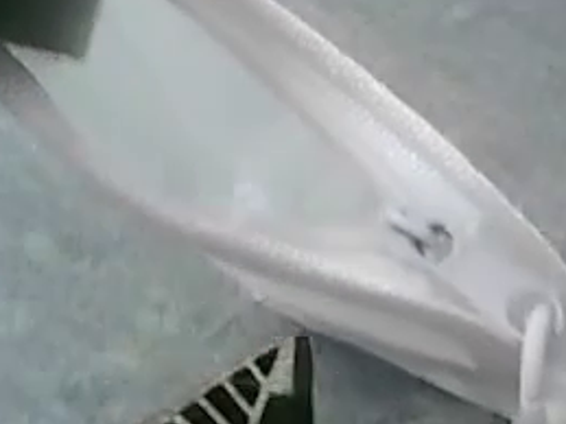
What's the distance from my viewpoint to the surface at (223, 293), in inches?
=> About 13.2 inches
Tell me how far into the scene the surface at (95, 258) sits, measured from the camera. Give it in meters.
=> About 0.353 meters
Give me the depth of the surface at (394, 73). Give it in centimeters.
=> About 40.8 centimeters
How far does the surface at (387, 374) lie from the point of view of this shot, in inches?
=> About 12.3 inches
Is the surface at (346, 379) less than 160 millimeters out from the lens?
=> No
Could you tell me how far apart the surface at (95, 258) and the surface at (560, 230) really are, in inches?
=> About 6.4 inches
